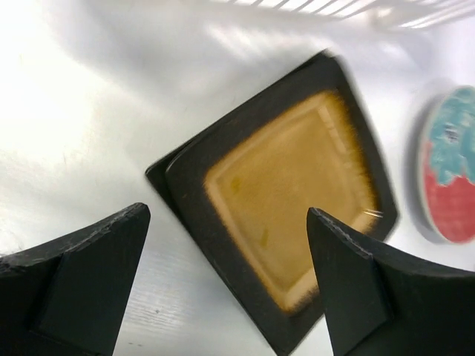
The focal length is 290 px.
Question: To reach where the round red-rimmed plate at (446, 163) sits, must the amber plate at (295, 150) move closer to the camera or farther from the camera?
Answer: farther

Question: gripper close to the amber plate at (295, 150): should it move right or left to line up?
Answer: right

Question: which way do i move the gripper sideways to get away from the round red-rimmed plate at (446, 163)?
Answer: left

